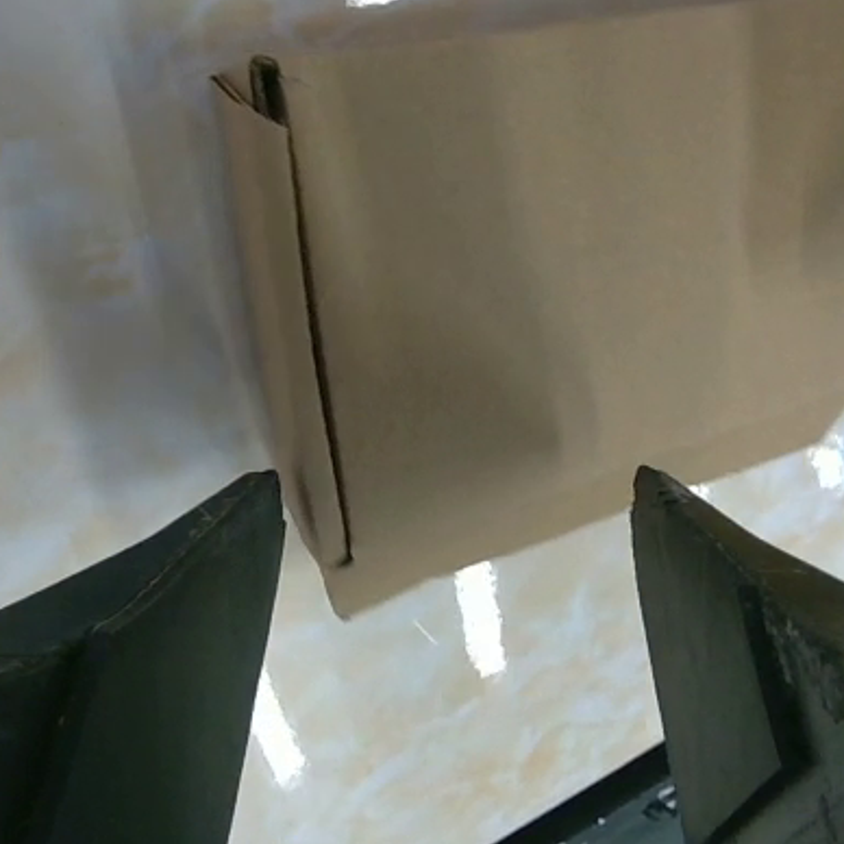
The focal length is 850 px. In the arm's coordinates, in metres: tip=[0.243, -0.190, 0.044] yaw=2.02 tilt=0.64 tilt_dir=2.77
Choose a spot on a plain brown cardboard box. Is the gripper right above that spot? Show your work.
Plain brown cardboard box: pixel (560, 257)
Where the gripper would land: (447, 487)
Offset right in the image ≈ 0.021 m
Offset up in the image ≈ 0.039 m
Image right, in the arm's axes = (cos(yaw), sin(yaw)) = (cos(2.02), sin(2.02)) = (-0.434, 0.901)
Image up, in the arm's axes = (-sin(yaw), cos(yaw)) = (-0.901, -0.434)
Move = offset right × image right + offset up × image up = 0.021 × (-0.434, 0.901) + 0.039 × (-0.901, -0.434) = (-0.044, 0.002) m
Target = tip + move = (0.243, -0.190) + (-0.044, 0.002) = (0.199, -0.188) m
Distance to move = √((-0.044)² + 0.002²) = 0.044 m
Lined up (within 0.02 m)? 0.044 ≥ 0.02, so no
